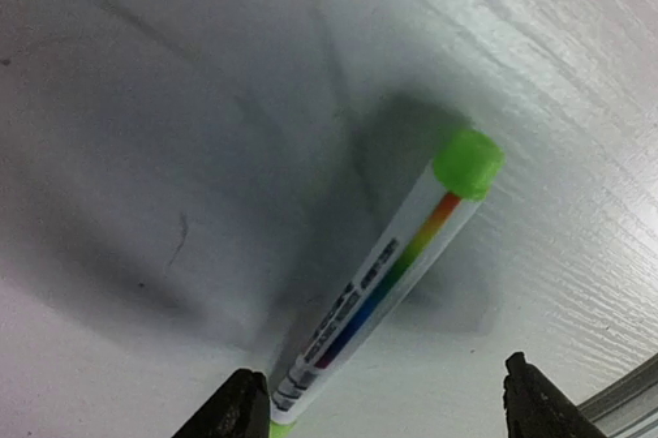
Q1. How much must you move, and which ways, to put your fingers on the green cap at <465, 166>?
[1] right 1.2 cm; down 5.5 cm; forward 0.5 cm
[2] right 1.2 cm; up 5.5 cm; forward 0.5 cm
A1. [2]

